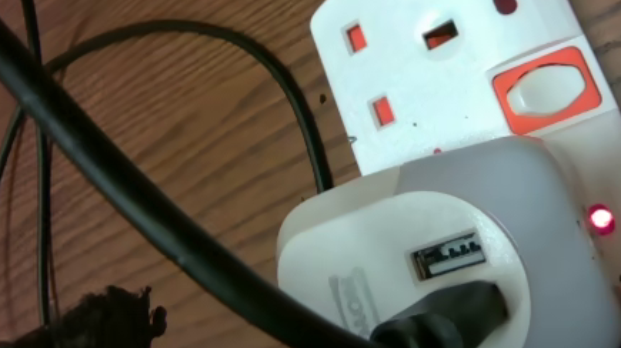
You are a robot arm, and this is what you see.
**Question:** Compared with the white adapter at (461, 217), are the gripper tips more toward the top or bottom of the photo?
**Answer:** Bottom.

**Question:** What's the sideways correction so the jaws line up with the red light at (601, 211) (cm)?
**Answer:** Right: 4.9cm.

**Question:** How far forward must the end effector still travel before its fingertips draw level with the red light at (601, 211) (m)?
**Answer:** 0.015m.

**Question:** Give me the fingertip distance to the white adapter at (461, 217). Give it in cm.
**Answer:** 3.1cm.

